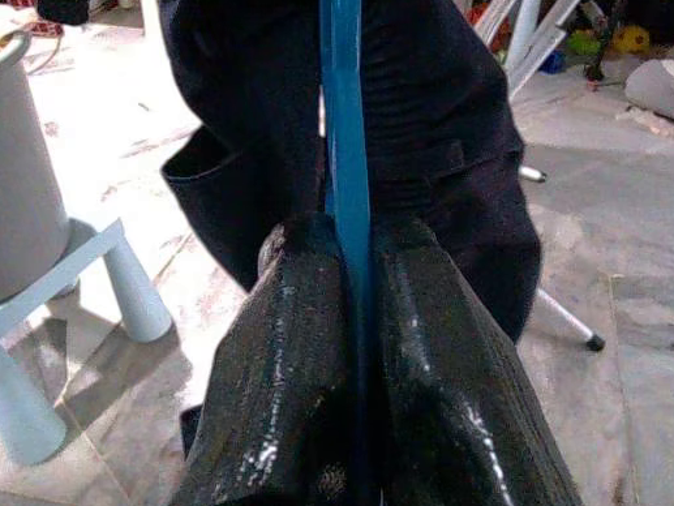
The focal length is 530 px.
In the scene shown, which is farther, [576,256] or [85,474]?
[576,256]

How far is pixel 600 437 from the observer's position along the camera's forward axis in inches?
35.20

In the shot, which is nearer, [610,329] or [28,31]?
[28,31]

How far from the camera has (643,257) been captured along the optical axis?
1211 millimetres

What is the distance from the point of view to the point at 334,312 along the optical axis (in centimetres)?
6.5

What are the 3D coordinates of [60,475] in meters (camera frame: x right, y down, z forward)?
(-0.434, 0.349, 0.842)

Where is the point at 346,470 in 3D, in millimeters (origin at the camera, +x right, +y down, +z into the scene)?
(1, 26, 65)

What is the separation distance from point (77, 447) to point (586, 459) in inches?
32.22

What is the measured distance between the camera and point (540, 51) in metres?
0.76

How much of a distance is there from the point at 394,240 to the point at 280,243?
1.7 cm

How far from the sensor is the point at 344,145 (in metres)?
0.09

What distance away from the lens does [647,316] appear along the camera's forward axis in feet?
3.56

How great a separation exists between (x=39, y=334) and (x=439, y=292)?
3.735 feet

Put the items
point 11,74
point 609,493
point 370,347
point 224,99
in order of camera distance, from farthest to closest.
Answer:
1. point 609,493
2. point 11,74
3. point 224,99
4. point 370,347

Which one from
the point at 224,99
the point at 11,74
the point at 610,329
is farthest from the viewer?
the point at 610,329

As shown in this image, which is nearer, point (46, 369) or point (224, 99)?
point (224, 99)

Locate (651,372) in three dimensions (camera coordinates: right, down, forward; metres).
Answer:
(0.573, 0.217, 0.989)

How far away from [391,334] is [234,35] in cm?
13.7

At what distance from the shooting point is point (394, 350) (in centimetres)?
6.2

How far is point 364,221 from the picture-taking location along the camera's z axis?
0.08 meters

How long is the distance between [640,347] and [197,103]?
1.08 metres

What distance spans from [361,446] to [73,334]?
1.10m

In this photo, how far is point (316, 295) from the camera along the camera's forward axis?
0.219 feet
